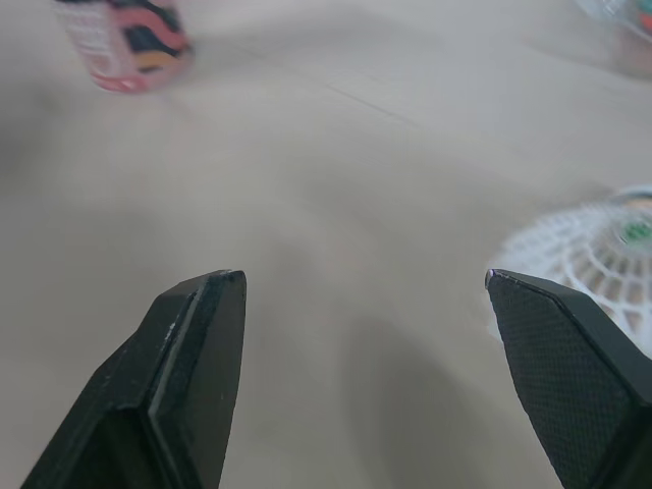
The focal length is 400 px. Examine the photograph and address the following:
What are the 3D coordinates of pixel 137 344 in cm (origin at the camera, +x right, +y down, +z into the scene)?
(-3.0, 1.5, 6.3)

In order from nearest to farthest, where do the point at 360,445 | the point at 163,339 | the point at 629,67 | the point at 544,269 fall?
the point at 163,339 < the point at 360,445 < the point at 544,269 < the point at 629,67

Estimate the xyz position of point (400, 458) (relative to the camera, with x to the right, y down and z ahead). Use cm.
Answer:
(1.9, 5.2, 9.7)

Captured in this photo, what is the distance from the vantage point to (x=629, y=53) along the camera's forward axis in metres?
0.220

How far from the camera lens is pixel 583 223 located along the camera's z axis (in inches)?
6.04

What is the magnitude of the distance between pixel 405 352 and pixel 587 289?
0.070m

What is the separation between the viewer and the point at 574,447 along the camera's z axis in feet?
0.217

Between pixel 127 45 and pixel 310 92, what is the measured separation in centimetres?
11.1

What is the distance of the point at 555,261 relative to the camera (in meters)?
0.144

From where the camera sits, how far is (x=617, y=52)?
0.225 metres

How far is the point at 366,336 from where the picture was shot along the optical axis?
12.7cm

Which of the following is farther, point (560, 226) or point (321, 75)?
point (321, 75)

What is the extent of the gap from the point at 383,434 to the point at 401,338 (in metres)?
0.031

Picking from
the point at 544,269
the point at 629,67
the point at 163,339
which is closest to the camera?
the point at 163,339

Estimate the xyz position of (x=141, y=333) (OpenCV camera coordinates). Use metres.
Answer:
(-0.030, 0.014, 0.065)

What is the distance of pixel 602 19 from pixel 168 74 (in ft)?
0.881

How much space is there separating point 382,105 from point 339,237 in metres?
0.102

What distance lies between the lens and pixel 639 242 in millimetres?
146

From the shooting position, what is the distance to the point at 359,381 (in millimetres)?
116

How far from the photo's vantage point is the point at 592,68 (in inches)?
8.94

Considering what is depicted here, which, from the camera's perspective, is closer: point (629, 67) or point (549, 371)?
point (549, 371)

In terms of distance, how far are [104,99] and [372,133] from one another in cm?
17.7
